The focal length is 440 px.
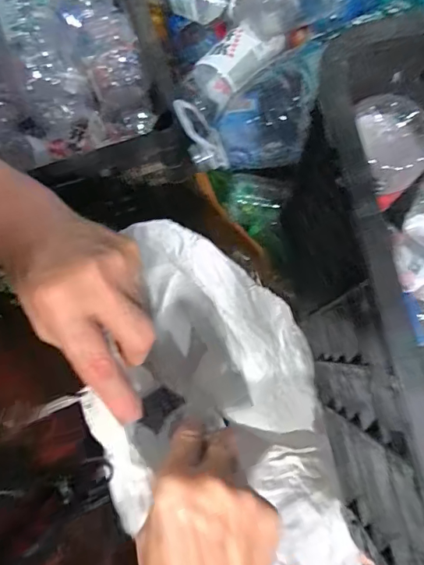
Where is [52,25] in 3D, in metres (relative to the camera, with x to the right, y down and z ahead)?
(-0.176, -0.287, 0.464)

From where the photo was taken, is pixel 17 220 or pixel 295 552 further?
pixel 295 552

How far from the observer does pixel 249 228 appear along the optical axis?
0.594 m

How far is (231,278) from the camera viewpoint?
372 millimetres

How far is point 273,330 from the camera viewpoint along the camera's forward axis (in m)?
0.432

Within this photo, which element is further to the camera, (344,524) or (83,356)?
(344,524)

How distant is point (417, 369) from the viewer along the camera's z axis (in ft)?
0.675

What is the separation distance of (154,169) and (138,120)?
2.54 inches

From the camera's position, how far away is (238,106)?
1.693ft

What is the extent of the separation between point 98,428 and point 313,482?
30.4 cm

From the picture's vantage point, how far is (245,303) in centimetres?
39.4

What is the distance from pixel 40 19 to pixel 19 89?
81 millimetres

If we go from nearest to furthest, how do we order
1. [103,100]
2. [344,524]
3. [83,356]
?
[83,356] → [344,524] → [103,100]

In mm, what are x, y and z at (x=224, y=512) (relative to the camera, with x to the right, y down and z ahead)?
(9, 129, 273)

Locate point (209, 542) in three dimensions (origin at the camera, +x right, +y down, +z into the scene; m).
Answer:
(0.000, 0.140, 0.264)

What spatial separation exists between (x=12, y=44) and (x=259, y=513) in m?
0.500

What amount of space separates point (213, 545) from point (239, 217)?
393 millimetres

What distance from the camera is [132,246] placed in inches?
11.40

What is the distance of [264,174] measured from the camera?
543mm

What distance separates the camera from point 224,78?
486 mm

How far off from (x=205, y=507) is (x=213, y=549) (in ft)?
0.066

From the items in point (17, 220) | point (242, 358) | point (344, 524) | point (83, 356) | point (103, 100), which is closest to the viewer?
point (83, 356)
